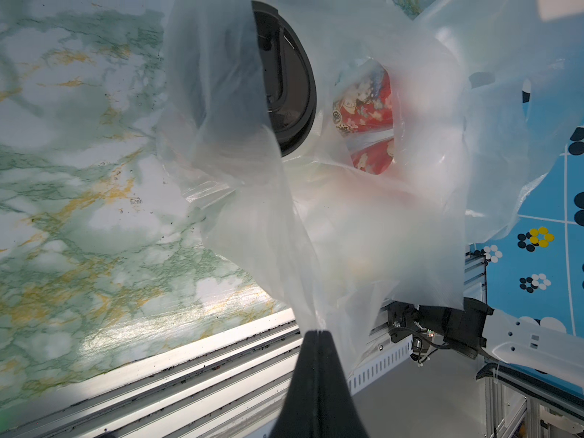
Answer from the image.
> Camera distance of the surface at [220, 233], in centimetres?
In this image, the depth of the surface at [220, 233] is roughly 31 centimetres.
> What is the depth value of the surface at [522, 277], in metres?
The camera sees the surface at [522, 277] at a depth of 0.60 metres.
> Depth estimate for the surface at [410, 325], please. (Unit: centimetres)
From where the picture was taken, the surface at [410, 325] is about 48 centimetres away.
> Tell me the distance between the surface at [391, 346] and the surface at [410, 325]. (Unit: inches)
The distance separating the surface at [391, 346] and the surface at [410, 325] is roughly 2 inches.
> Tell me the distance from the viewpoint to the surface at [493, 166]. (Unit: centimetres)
Relative to the camera, the surface at [493, 166] sits at a depth of 17 centimetres.
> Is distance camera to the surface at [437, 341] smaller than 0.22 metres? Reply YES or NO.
NO
